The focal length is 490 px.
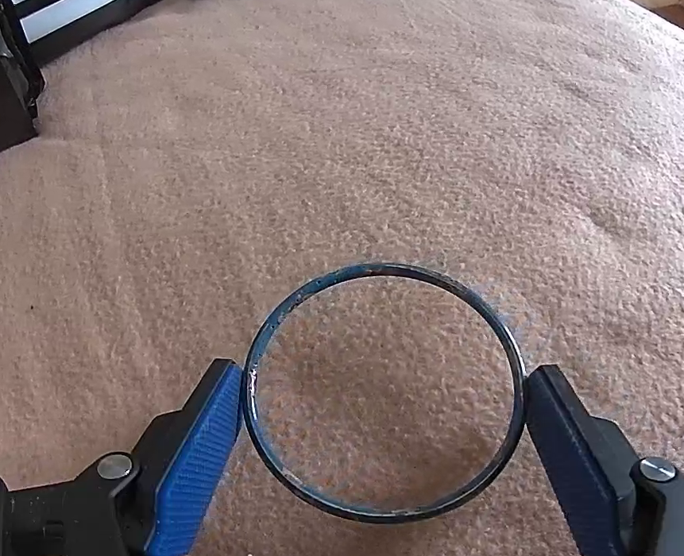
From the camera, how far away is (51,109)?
23.5 centimetres

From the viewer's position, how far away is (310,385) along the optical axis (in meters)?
0.135

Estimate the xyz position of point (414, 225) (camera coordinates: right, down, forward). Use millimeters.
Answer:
(25, -18, 167)

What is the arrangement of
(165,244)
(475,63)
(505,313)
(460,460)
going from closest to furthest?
1. (460,460)
2. (505,313)
3. (165,244)
4. (475,63)

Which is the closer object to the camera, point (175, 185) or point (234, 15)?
point (175, 185)

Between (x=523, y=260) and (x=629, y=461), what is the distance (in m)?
0.091

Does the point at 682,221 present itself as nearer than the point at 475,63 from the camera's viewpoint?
Yes

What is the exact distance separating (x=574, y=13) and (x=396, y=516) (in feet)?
1.088

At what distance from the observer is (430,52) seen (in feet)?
0.795

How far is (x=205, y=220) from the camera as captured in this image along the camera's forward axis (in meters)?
0.173

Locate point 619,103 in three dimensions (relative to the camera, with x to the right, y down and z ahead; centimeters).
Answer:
(14.1, -8.8, 21.0)

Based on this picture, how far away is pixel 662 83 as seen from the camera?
22.5 cm

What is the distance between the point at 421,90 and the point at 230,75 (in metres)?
0.100

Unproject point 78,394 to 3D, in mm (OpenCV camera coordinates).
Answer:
(-82, 37, 134)

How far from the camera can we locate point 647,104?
0.210m

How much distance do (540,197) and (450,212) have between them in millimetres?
37

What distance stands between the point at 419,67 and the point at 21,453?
240 mm

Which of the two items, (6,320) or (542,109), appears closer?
(6,320)

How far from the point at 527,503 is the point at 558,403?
1.33 inches

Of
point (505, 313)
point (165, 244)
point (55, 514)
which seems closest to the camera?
point (55, 514)

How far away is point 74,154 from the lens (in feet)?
0.677

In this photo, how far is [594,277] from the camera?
14.9cm

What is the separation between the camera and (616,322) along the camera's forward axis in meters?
0.139
